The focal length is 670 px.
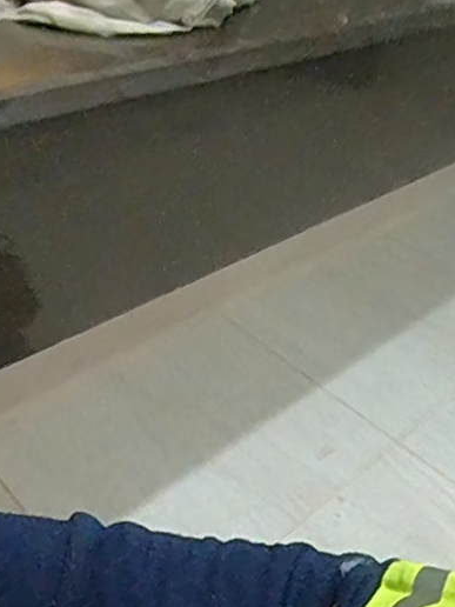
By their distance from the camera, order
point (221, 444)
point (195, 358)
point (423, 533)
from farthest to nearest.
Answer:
point (195, 358) > point (221, 444) > point (423, 533)

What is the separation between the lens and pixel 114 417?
49.68 inches

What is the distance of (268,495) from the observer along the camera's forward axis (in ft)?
3.83

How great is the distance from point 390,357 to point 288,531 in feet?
1.63

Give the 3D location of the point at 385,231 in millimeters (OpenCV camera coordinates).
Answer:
(407, -186, 1728)

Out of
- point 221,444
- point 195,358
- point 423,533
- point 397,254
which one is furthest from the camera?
point 397,254

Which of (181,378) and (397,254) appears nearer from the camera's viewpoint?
(181,378)

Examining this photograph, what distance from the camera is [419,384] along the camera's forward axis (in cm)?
141.8

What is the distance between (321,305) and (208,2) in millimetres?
1360

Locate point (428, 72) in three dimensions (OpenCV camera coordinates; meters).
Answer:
(0.371, -0.425, 1.239)

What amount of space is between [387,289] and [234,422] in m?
0.64

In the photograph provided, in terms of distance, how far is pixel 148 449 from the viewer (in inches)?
48.64

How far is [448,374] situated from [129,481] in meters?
0.72

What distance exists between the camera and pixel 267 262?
1.81 meters

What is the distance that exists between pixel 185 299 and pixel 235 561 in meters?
1.16

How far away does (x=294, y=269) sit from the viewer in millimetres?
1802

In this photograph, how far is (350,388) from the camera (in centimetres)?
139.4

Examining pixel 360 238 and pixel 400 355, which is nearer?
pixel 400 355

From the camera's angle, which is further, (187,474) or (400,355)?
(400,355)

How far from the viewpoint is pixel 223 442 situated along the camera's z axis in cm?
126.4

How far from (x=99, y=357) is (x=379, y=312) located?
0.77 meters

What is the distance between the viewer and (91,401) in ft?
4.15

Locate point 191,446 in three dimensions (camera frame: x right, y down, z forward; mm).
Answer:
(-69, 270, 1257)
